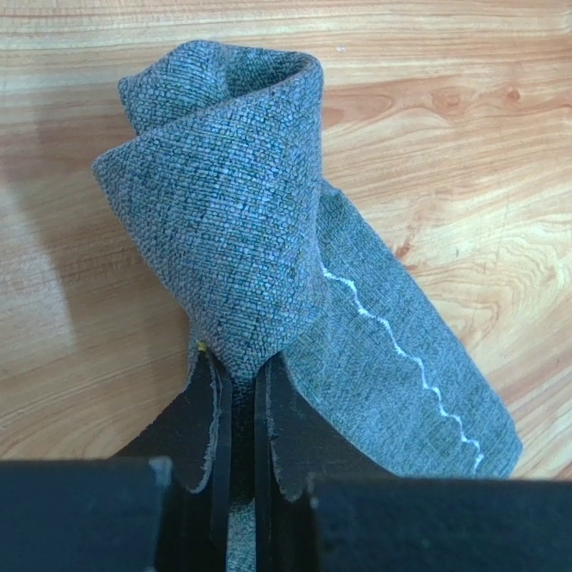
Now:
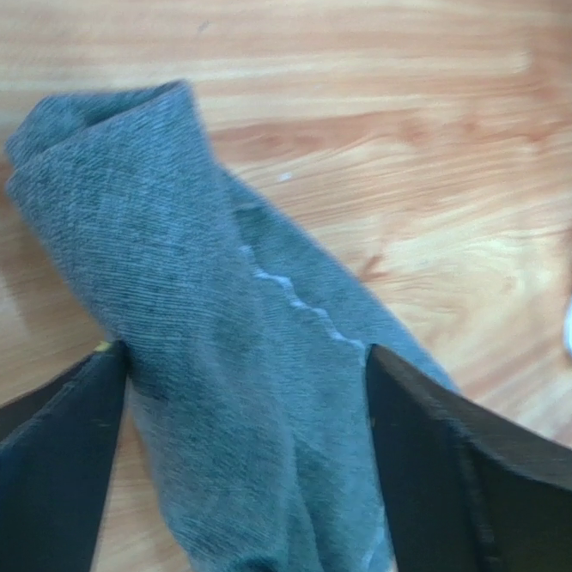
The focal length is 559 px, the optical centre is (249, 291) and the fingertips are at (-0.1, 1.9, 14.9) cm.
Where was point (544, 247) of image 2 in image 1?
out of view
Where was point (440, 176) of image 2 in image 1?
[476, 153]
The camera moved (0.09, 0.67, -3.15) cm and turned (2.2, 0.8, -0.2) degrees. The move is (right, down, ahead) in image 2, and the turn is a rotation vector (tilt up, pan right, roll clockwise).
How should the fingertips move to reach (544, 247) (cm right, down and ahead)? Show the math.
Match in image 1: out of view, so can't triangulate
Estimated depth: about 33.4 cm
Right of the camera: about 17.8 cm
Down from the camera: about -2.6 cm
From the fingertips = (right, down, depth) - fingertips = (17.8, -2.6, 33.4) - (-0.1, 1.9, 14.9) = (17.9, -4.5, 18.5) cm
Would closing now pinch that exact spot? no
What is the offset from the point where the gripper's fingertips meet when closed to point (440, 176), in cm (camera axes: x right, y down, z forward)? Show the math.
Match in image 1: (476, 153)
Lens distortion: small
Corrected for the turn = (476, 153) rotated by (-2.2, -0.8, 0.2) degrees = (465, 177)
Parallax in x = 465 - 440 = 25 px
Pixels from centre = 465 - 249 = 216 px
Depth = (focal length * move right - pixels from centre * move ahead) / parallax = (559 * 0.09 - 216 * (-3.15)) / 25 = (50.31 - (-680.4)) / 25 = 730.71 / 25 = 29.2 cm
Right of the camera = (x - centre x) * depth / focal length = (440 - 249) * 29.2 / 559 = 10.0 cm
Down from the camera = (y - centre y) * depth / focal length = (176 - 291) * 29.2 / 559 = -6.0 cm
From the fingertips = (right, down, depth) - fingertips = (10.0, -6.0, 29.2) - (-0.1, 1.9, 14.9) = (10.1, -7.9, 14.3) cm
Would closing now pinch that exact spot? no
